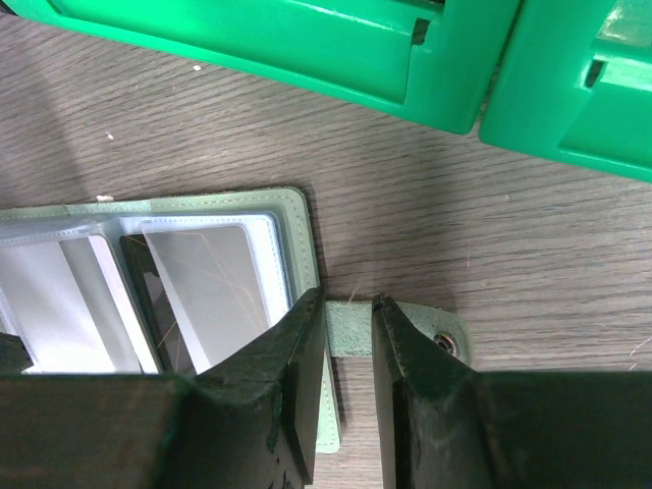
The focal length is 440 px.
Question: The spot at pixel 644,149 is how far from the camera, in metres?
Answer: 0.078 m

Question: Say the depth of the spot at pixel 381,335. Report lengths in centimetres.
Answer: 10.5 cm

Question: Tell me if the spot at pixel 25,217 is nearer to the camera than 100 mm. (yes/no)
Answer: no

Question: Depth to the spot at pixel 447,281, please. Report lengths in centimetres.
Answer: 13.9 cm

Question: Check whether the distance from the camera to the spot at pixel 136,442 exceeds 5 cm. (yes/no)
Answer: no

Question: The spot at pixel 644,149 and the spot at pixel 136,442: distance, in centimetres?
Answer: 9.2 cm

